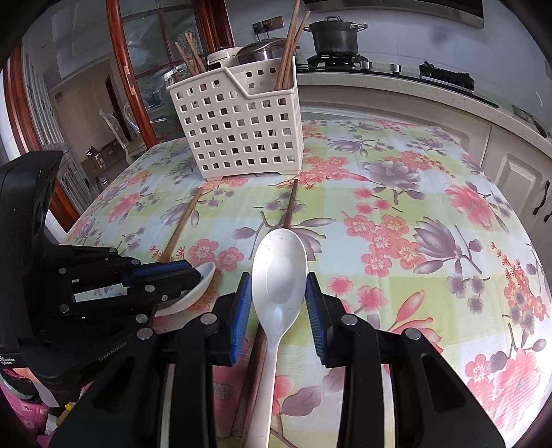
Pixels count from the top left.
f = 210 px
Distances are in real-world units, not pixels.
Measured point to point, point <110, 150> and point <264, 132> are 6.02m apart.
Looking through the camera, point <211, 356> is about 0.06m away.
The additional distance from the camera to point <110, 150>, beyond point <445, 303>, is 3.85m.
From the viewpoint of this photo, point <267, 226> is 0.21m away.
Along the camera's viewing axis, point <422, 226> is 0.17m out.
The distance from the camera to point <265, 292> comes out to 0.12m.
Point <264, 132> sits 0.23m from the camera.
